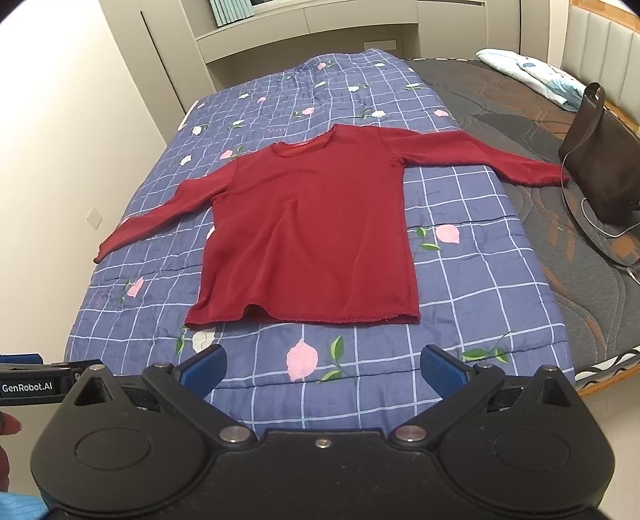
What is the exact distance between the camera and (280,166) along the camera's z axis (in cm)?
65.2

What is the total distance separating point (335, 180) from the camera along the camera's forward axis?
1.874ft

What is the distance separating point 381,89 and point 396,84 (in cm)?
6.7

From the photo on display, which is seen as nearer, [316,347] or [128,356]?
[316,347]

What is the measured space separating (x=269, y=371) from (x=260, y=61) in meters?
2.288

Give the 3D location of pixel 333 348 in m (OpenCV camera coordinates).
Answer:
(0.012, 0.093, 0.375)

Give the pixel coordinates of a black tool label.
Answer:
(30, 387)

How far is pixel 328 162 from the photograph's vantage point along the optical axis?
0.613m

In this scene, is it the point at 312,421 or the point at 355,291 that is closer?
the point at 312,421

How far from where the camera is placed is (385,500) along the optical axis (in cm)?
3.9

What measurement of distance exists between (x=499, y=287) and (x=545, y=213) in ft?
0.884

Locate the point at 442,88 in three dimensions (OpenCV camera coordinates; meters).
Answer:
(0.437, -0.692, 0.882)

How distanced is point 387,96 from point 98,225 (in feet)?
5.067

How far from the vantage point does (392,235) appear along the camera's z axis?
45.7cm

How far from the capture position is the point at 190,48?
53.27 inches

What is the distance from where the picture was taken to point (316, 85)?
97.7 centimetres

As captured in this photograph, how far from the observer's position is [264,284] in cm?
43.3

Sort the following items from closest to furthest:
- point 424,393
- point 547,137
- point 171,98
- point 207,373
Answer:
point 207,373 < point 424,393 < point 547,137 < point 171,98
